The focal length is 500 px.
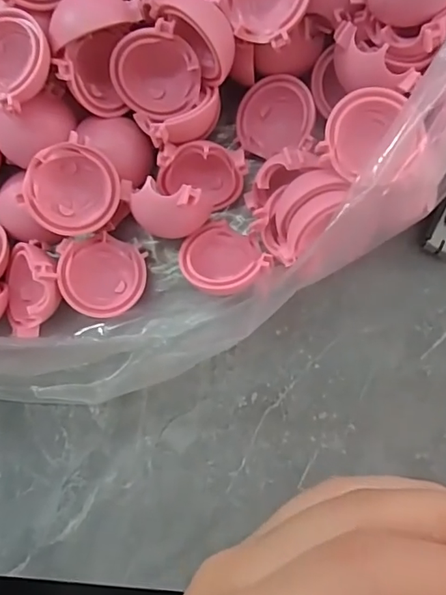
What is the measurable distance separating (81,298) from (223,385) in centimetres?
6.0

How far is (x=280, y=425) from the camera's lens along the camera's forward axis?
18.6 centimetres

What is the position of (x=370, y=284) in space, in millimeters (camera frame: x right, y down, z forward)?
(55, -5, 187)

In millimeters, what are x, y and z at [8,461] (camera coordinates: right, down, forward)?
(-78, 60, 189)

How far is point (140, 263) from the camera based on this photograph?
18.1 centimetres

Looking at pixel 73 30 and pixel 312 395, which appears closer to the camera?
pixel 73 30

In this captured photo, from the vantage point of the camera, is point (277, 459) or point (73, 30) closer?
point (73, 30)

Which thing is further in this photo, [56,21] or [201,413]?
[201,413]

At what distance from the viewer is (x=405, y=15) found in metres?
0.142

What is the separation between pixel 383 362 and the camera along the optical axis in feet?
0.608

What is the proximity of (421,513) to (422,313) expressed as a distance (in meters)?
0.082

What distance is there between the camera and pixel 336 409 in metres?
0.186

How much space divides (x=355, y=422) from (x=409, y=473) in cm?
2.6

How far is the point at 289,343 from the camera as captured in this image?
18.8cm

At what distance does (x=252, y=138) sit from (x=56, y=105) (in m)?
0.070

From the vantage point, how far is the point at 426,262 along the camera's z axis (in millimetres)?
187

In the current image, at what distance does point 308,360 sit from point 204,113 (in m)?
0.096

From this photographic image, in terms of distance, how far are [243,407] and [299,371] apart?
2.5 cm

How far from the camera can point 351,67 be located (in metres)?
0.155

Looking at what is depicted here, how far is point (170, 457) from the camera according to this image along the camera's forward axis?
0.186 m

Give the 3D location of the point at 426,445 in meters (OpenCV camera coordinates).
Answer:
(0.074, 0.053, 0.183)
